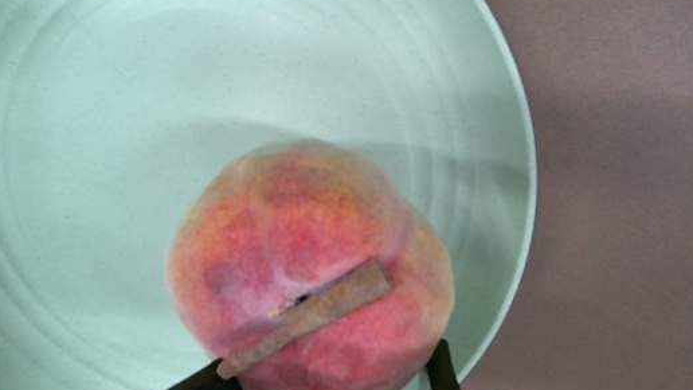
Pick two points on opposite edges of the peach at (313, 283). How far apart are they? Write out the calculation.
Physical size ≈ 7.1 cm
Endpoints: (221, 173), (401, 387)
Apparent size = √((401 - 221)² + (387 - 173)²) = 280 px
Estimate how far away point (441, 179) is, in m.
0.19
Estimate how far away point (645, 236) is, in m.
0.20
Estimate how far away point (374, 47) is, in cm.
17.9
